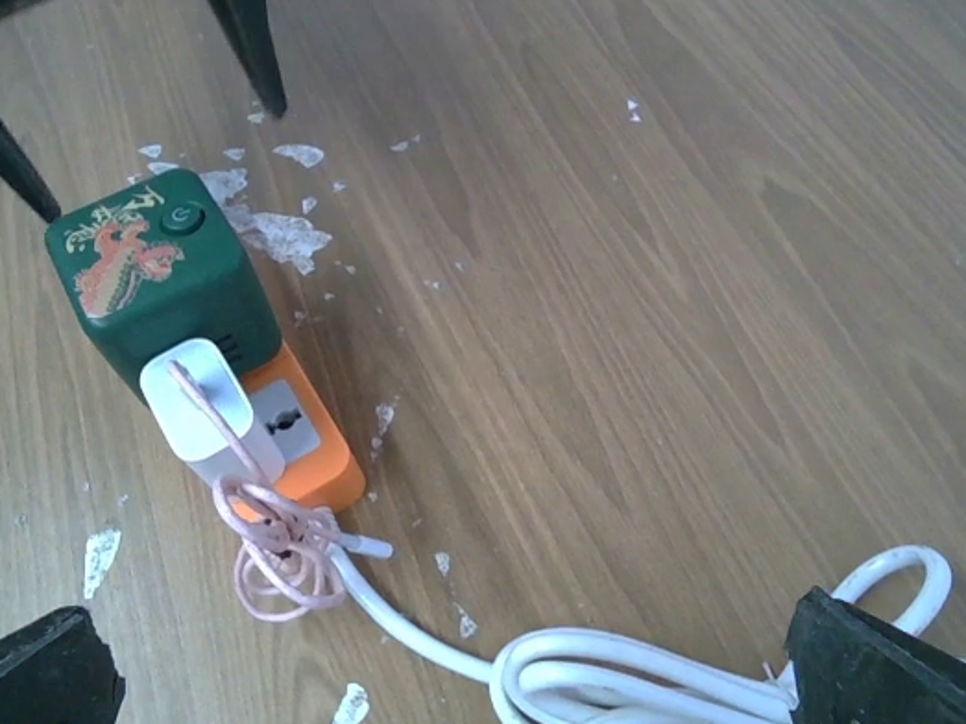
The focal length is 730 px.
To swap the places of the dark green cube at pixel (152, 261) and the orange plastic socket block at pixel (324, 477), which way in the image must the orange plastic socket block at pixel (324, 477) move, left or right?
left

Which side of the dark green cube at pixel (152, 261) would you tap to send it away from the middle of the picture, left or right?
right

